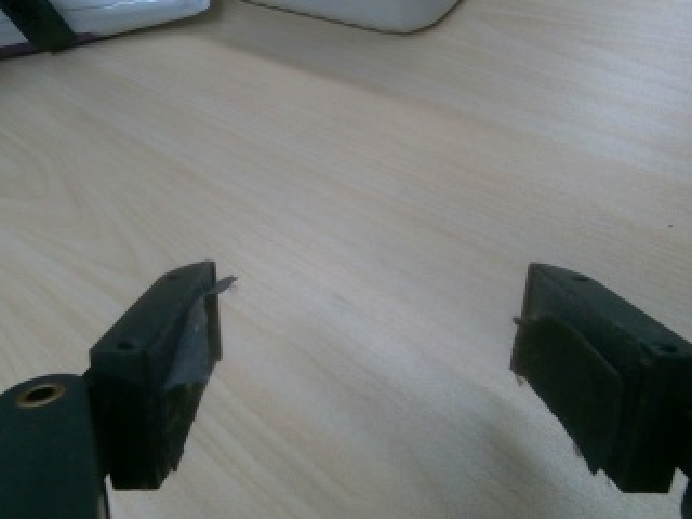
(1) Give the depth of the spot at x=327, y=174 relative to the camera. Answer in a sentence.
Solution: From the lens, the spot at x=327, y=174 is about 18.7 cm away.
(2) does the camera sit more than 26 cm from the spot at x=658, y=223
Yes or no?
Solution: no
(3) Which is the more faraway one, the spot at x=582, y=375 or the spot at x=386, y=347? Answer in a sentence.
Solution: For the spot at x=582, y=375 versus the spot at x=386, y=347, the deeper object is the spot at x=386, y=347.
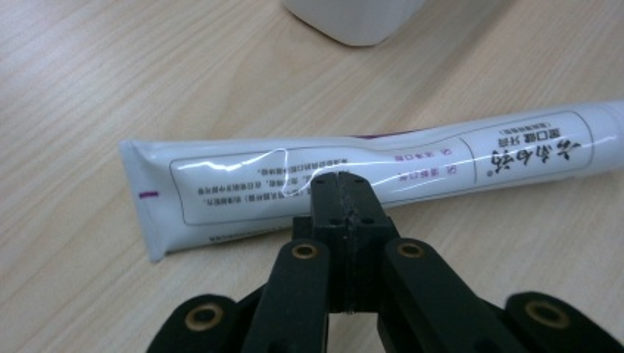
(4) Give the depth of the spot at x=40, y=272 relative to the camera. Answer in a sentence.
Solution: From the lens, the spot at x=40, y=272 is about 12.0 cm away.
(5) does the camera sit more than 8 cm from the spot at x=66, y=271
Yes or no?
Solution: yes
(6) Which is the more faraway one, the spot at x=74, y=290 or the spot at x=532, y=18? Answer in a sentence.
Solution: For the spot at x=74, y=290 versus the spot at x=532, y=18, the deeper object is the spot at x=532, y=18.
